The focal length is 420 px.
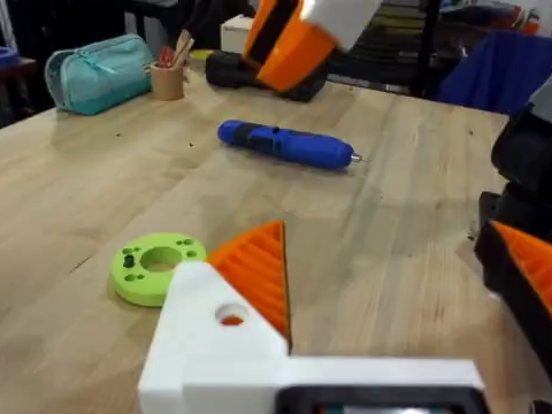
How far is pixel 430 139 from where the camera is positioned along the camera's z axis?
73.6cm

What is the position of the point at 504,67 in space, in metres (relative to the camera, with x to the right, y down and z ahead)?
(0.668, -0.408, 1.214)

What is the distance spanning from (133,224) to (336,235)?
0.23m

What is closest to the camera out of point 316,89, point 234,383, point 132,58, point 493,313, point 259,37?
point 234,383

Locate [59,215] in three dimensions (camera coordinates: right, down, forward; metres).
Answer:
(-0.244, 0.010, 0.477)

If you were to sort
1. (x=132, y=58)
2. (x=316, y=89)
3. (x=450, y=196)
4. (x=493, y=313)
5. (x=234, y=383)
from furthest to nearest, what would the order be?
(x=316, y=89)
(x=132, y=58)
(x=450, y=196)
(x=493, y=313)
(x=234, y=383)

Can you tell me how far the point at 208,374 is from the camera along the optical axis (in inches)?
3.44

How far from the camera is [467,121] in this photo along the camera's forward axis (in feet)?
2.72

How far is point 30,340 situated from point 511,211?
46.2 cm

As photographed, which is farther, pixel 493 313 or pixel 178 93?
pixel 178 93

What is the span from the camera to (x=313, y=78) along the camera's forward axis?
2.804 ft

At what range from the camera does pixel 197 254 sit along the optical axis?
0.41 m

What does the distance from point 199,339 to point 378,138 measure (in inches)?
26.48

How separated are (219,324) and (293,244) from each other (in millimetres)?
358

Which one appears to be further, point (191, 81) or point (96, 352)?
point (191, 81)

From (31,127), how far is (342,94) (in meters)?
0.59

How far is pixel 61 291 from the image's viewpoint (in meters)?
0.38

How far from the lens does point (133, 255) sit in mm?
399

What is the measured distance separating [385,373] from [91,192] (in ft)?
1.67

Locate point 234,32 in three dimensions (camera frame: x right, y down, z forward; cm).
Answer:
(-8.8, -36.7, 88.8)

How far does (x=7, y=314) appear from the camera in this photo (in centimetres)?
35.7

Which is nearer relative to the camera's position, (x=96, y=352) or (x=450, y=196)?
(x=96, y=352)

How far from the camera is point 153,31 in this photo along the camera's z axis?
6.162 ft
